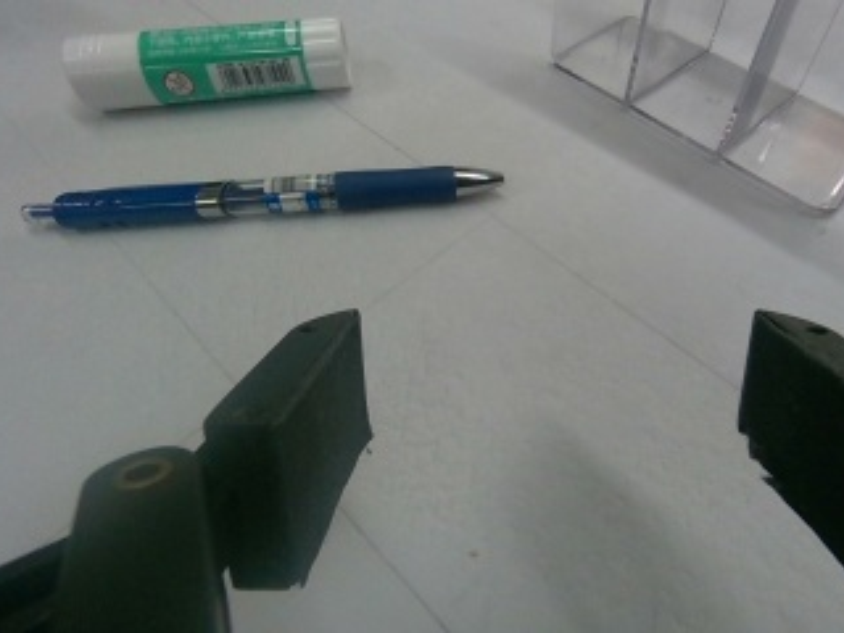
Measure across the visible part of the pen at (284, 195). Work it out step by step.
Physical span ≈ 15.6 cm
Edges: (22, 213), (501, 181)
Span in the image = √((501 − 22)² + (213 − 181)²) = 480 px
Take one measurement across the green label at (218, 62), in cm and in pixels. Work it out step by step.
Physical span ≈ 5.9 cm
Edges: (139, 68), (302, 56)
Span in the image = √((302 − 139)² + (68 − 56)²) = 163 px
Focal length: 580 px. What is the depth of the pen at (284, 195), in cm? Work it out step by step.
Distance from the camera = focal length × physical span / span in the image = 580 × 15.6 / 480 = 18.9 cm
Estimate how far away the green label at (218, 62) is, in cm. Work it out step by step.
Distance from the camera = focal length × physical span / span in the image = 580 × 5.9 / 163 = 21.0 cm
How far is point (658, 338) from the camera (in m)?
0.17
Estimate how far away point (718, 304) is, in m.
0.17
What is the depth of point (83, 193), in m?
0.18
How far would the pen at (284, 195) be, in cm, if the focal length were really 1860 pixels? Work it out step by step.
Distance from the camera = focal length × physical span / span in the image = 1860 × 15.6 / 480 = 60.5 cm
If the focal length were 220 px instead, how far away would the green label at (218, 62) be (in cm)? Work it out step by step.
Distance from the camera = focal length × physical span / span in the image = 220 × 5.9 / 163 = 8.0 cm
